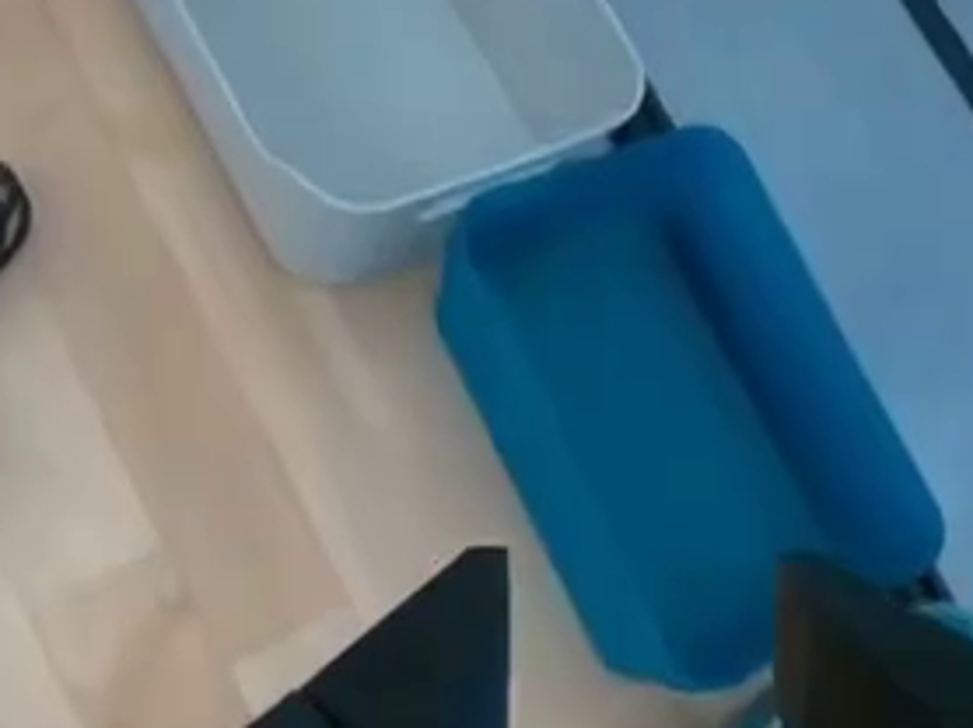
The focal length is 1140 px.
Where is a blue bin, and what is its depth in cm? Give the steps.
Location: (694, 411)
Opposite edges: (519, 490), (832, 318)
Span in the image = sqrt((832 - 519)^2 + (490 - 318)^2) = 357 px
Physical span ≈ 13.4 cm
Distance from the camera = focal length * physical span / span in the image = 1140 * 13.4 / 357 = 42.8 cm
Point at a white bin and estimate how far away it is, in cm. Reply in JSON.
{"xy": [362, 8], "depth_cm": 47.1}
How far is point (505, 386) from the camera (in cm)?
39.6
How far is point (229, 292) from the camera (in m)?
0.42
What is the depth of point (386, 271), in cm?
42.9
